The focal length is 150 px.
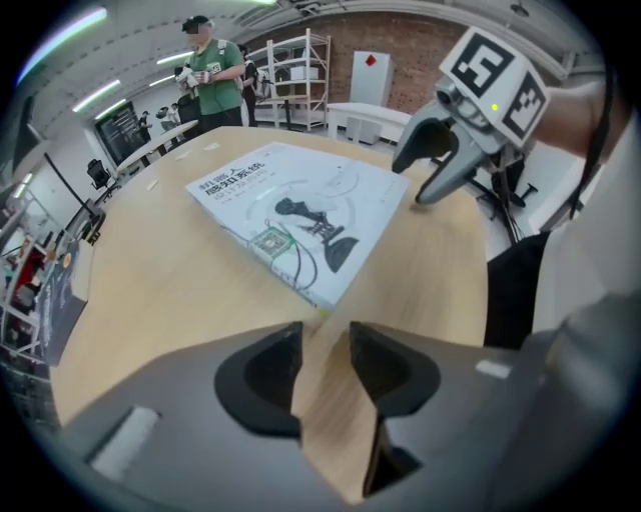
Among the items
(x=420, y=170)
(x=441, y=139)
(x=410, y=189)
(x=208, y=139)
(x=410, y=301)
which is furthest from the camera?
(x=208, y=139)

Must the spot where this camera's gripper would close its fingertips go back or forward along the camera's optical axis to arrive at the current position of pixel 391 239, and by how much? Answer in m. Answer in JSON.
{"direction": "forward", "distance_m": 0.036}

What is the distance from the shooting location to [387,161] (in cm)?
26.9

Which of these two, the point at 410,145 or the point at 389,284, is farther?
the point at 410,145

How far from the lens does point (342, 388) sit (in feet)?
0.249

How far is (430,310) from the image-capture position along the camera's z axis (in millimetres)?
106

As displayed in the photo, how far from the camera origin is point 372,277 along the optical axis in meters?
0.121

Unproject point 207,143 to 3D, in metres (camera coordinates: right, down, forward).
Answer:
(-0.315, -0.293, 0.306)

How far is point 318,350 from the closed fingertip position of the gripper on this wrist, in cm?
2.7

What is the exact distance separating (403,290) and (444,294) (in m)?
0.045

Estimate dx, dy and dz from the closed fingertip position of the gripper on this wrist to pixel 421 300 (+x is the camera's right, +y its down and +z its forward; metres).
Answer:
(0.076, -0.010, 0.001)

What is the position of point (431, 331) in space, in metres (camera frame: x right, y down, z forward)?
(0.098, 0.074, 0.108)

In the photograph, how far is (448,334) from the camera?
95 millimetres

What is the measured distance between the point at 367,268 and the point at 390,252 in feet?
0.102

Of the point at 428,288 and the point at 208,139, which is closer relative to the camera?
the point at 428,288

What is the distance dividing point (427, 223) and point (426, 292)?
9.5 centimetres

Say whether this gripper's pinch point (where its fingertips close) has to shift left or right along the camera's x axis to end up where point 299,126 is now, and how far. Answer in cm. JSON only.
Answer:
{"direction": "left", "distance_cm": 46.9}

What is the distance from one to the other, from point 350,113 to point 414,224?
3.535 feet

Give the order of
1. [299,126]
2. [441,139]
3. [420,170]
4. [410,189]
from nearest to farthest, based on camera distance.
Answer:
[441,139] < [410,189] < [420,170] < [299,126]

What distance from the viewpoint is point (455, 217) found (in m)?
0.181

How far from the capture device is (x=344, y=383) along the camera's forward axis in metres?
0.078

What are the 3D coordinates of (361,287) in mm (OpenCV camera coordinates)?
(31, 31, 116)

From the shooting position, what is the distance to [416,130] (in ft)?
0.450

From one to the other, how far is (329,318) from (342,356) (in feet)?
0.090

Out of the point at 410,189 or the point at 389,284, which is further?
the point at 410,189

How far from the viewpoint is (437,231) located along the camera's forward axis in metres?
0.160
